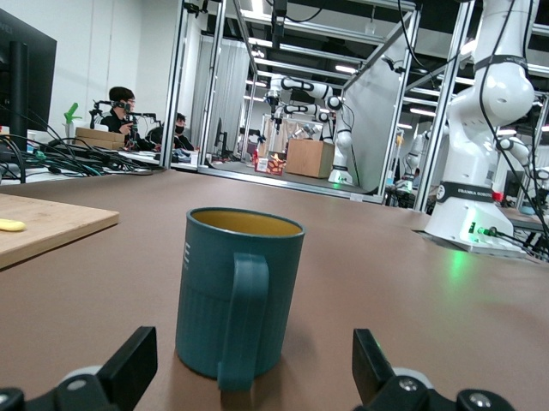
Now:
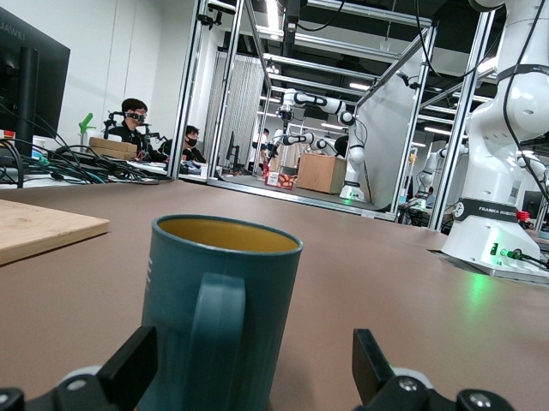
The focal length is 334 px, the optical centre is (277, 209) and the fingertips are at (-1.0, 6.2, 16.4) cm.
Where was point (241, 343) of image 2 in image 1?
[266, 304]
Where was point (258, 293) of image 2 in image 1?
[274, 268]
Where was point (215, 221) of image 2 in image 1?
[233, 212]
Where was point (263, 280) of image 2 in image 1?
[277, 258]
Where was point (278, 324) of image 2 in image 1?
[288, 292]
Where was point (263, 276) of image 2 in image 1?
[277, 255]
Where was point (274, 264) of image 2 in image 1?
[284, 245]
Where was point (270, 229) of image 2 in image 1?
[277, 217]
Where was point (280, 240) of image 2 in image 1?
[286, 226]
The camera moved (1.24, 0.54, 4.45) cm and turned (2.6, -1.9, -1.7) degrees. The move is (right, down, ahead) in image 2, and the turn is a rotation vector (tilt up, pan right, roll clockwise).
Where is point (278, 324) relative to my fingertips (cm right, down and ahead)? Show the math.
Match in image 1: (288, 292)
Lens distortion: small
Without the rotation = (288, 292) rotated by (-2.6, 1.9, 1.7) degrees = (297, 309)
Disparity in x = 297 - 278 = 19 px
Pixels from centre = 297 - 277 = 20 px
Depth = (focal length * move right - pixels from centre * move ahead) / disparity = (334 * 1.24 - 20 * 4.45) / 19 = (414.16 - 89) / 19 = 325.16 / 19 = 17.1 cm
Right of the camera = (x - centre x) * depth / focal length = (278 - 277) * 17.1 / 334 = 0.1 cm
Down from the camera = (y - centre y) * depth / focal length = (324 - 209) * 17.1 / 334 = 5.9 cm
From the fingertips = (right, down, depth) - fingertips = (0.1, 5.9, 17.1) - (-1.0, 6.2, 16.4) = (1.1, -0.3, 0.7) cm
If I closed now, would that point be between the fingertips? maybe
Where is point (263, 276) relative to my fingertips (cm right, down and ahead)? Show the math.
Match in image 1: (277, 255)
Lens distortion: small
Without the rotation = (277, 255) rotated by (-2.6, 1.9, 1.7) degrees = (287, 271)
Disparity in x = 287 - 263 = 24 px
Pixels from centre = 287 - 277 = 10 px
Depth = (focal length * move right - pixels from centre * move ahead) / disparity = (334 * 1.24 - 10 * 4.45) / 24 = (414.16 - 44.5) / 24 = 369.66 / 24 = 15.4 cm
Right of the camera = (x - centre x) * depth / focal length = (263 - 277) * 15.4 / 334 = -0.6 cm
Down from the camera = (y - centre y) * depth / focal length = (276 - 209) * 15.4 / 334 = 3.1 cm
From the fingertips = (right, down, depth) - fingertips = (-0.6, 3.1, 15.4) - (-1.0, 6.2, 16.4) = (0.4, -3.1, -1.0) cm
If I closed now, would that point be between the fingertips? no
